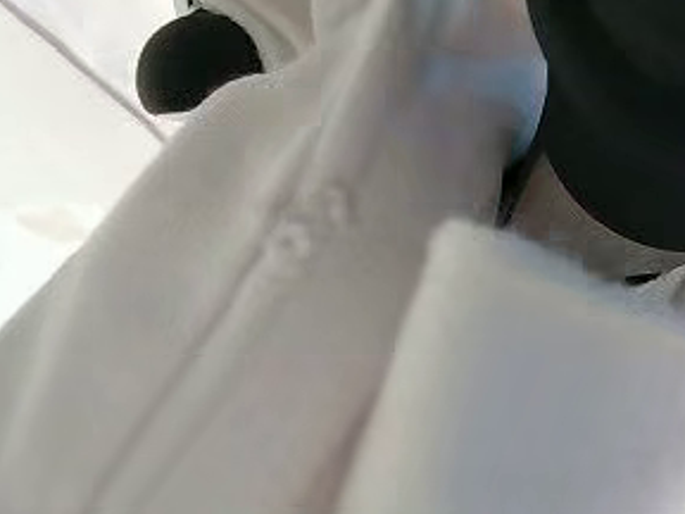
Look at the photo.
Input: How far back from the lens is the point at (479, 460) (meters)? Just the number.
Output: 0.078
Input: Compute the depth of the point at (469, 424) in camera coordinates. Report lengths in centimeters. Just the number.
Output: 7.9
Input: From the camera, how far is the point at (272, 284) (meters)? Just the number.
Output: 0.087
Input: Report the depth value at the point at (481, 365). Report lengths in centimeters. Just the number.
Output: 7.9
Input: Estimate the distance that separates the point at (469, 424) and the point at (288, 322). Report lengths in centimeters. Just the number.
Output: 2.4
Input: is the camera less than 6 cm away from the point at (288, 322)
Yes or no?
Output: No
